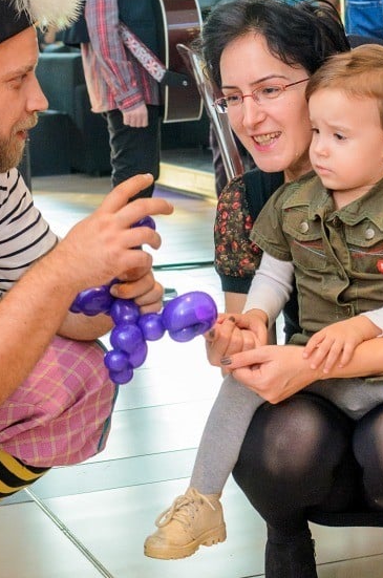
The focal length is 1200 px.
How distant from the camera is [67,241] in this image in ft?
5.31

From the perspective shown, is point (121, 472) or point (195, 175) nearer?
point (121, 472)

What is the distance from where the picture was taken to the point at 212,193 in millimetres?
7654

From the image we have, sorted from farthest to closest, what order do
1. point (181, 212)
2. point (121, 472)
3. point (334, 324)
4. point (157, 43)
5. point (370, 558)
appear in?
1. point (181, 212)
2. point (157, 43)
3. point (121, 472)
4. point (370, 558)
5. point (334, 324)

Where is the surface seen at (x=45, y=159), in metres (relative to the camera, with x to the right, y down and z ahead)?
(-1.15, -1.01, 9.44)

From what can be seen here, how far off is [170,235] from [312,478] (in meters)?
4.46

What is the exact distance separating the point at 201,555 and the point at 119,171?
252 centimetres

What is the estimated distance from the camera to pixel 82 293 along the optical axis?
1.75 metres

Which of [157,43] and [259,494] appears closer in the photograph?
[259,494]

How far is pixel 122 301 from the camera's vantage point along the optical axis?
68.4 inches

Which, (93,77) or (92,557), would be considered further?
(93,77)

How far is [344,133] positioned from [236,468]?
1.76 ft

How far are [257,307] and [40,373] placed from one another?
0.37 metres

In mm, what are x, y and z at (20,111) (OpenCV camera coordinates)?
(-253, -262, 1779)

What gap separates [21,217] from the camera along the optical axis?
2044 millimetres

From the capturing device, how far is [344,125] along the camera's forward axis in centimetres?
178

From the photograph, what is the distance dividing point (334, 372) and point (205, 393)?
159 centimetres

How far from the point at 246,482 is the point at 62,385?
34cm

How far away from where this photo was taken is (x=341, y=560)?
2.12m

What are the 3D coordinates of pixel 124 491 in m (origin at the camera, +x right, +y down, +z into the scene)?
(-0.14, 0.43, 2.56)

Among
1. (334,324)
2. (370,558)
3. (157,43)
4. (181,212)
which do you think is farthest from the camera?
(181,212)

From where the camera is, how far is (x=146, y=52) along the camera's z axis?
14.1 feet

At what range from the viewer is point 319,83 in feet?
5.98
